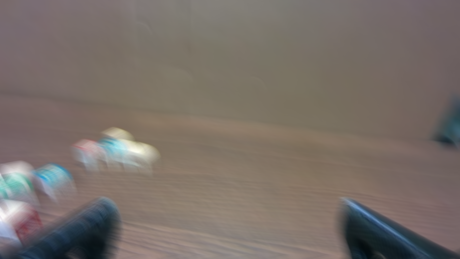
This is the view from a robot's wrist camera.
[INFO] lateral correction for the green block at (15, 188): left
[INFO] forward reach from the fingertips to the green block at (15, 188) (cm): 17.5
